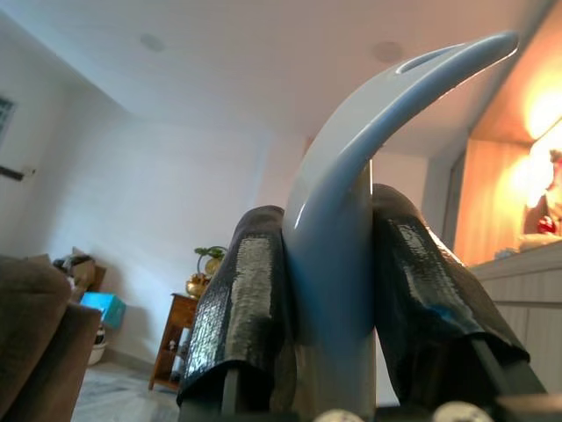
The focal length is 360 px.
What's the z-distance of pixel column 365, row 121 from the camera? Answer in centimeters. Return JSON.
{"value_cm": 6.7}
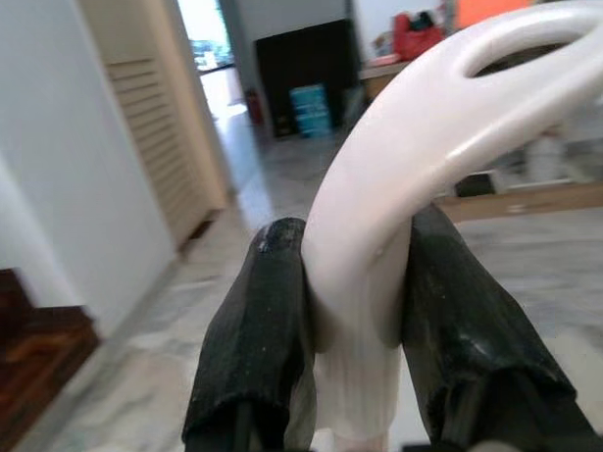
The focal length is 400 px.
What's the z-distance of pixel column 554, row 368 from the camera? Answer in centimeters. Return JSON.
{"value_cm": 7.8}
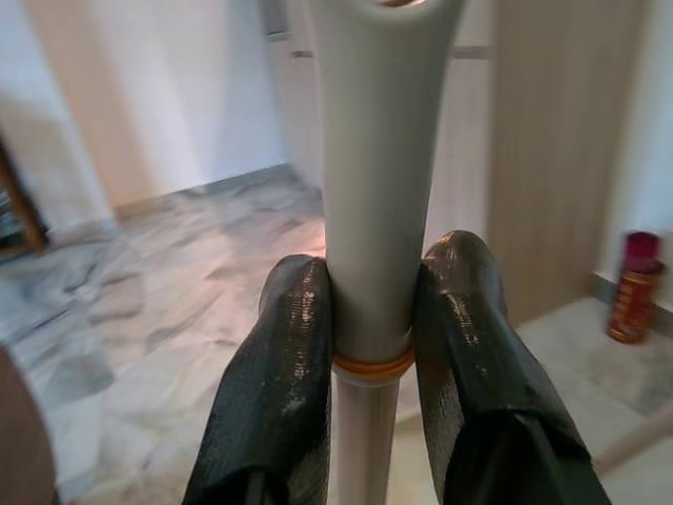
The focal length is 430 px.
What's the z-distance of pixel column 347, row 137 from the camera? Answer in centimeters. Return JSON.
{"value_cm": 7.0}
